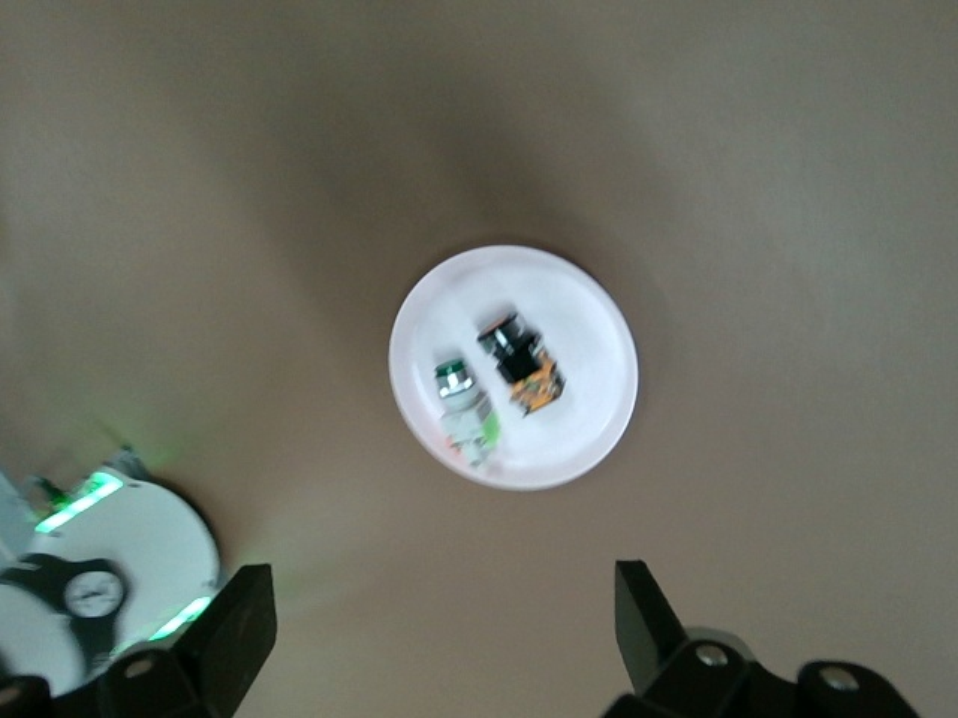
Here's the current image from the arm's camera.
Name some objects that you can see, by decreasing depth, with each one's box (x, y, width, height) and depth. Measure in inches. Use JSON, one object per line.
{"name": "clear bottle", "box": [436, 358, 64, 109], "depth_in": 16.4}
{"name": "white plate", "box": [389, 245, 250, 246], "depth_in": 15.8}
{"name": "clear bottle", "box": [478, 313, 86, 103], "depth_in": 15.8}

